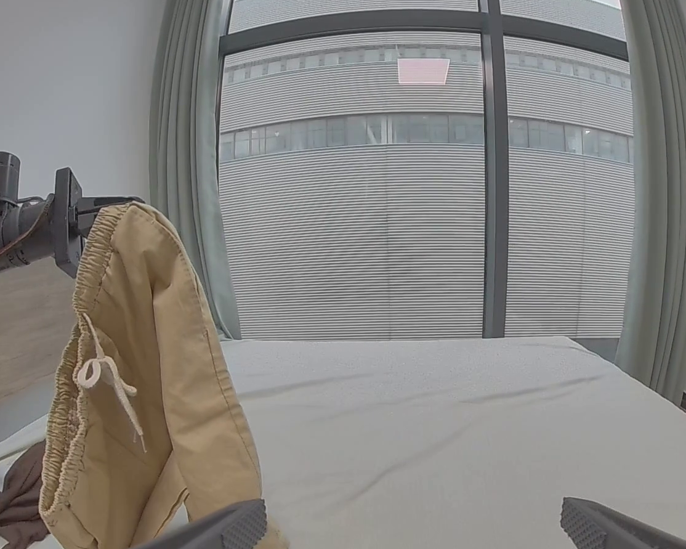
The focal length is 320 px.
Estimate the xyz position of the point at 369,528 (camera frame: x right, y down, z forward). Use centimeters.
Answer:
(2.3, 36.3, 37.1)

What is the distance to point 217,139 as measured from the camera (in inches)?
63.52

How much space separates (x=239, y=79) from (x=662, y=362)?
2645 mm

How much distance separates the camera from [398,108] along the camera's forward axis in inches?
60.05

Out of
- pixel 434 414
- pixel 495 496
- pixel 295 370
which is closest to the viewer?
pixel 495 496

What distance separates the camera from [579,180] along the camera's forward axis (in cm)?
127.6

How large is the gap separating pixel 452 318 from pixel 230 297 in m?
1.123

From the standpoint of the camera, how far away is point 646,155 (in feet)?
3.512

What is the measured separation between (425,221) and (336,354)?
0.772 meters

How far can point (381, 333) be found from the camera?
158.7 centimetres

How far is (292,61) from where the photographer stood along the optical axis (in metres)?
1.602

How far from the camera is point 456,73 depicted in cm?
147.3

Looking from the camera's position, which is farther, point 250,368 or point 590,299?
point 590,299

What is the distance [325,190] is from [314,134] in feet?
0.970

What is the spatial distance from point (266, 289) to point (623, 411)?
1.584m

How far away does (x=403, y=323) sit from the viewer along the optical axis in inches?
61.75

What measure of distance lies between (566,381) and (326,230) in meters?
1.244

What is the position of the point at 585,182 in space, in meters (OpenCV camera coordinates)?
(1.135, -0.508, 1.267)

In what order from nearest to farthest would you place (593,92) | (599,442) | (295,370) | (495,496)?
(495,496) → (599,442) → (295,370) → (593,92)

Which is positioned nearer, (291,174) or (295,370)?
(295,370)

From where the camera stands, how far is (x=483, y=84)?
143.5cm

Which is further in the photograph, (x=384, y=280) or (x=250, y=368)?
(x=384, y=280)

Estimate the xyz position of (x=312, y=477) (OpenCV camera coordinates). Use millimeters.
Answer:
(-69, 359, 508)
